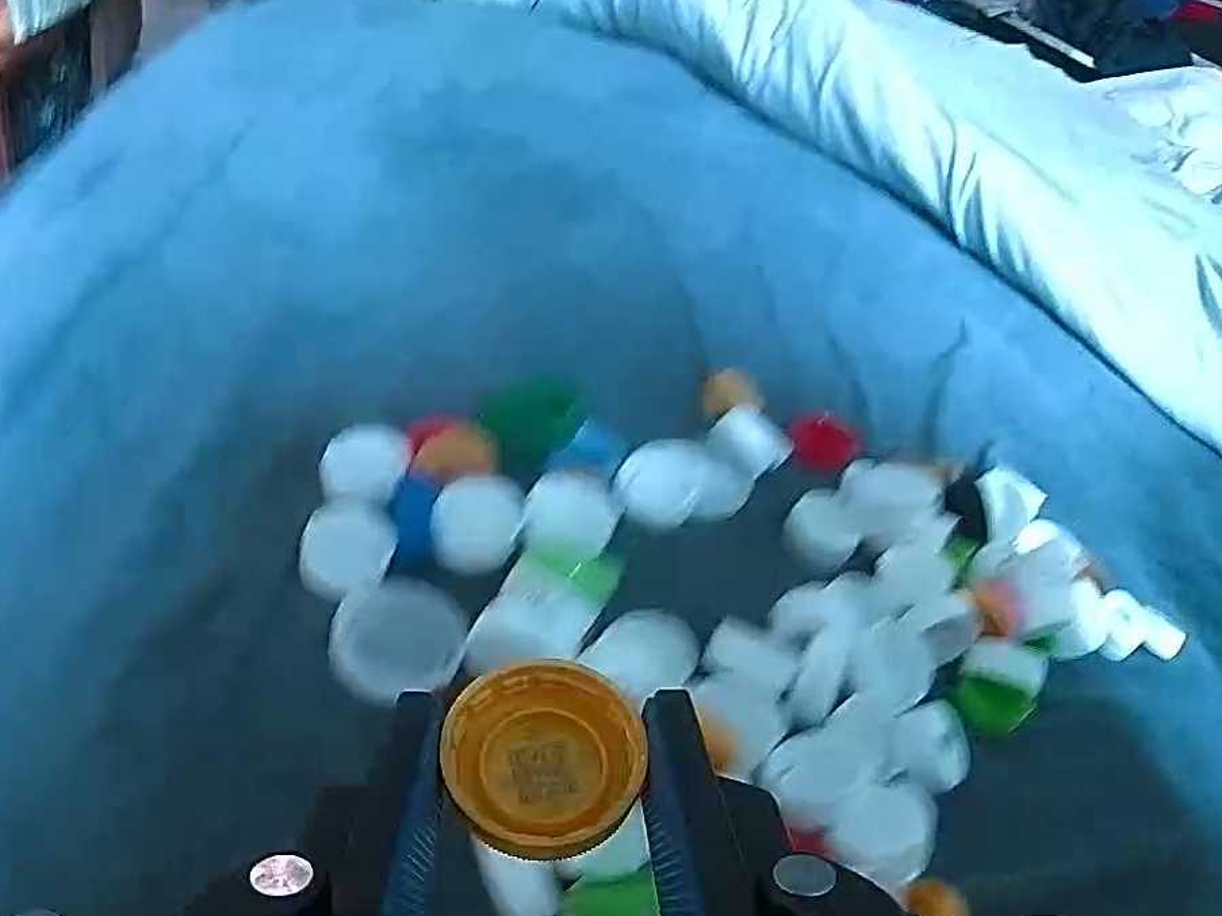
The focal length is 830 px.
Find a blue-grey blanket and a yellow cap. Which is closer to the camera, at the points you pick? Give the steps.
Blue-grey blanket: at (96, 459), depth ≈ 28.5 cm
Yellow cap: at (543, 757), depth ≈ 11.4 cm
Compare the depths: 11.4 < 28.5
Closer to the camera: yellow cap
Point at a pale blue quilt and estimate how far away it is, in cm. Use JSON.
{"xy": [938, 134], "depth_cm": 65.9}
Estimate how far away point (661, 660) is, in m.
0.243
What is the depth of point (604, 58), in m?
0.899
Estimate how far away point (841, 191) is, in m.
0.710
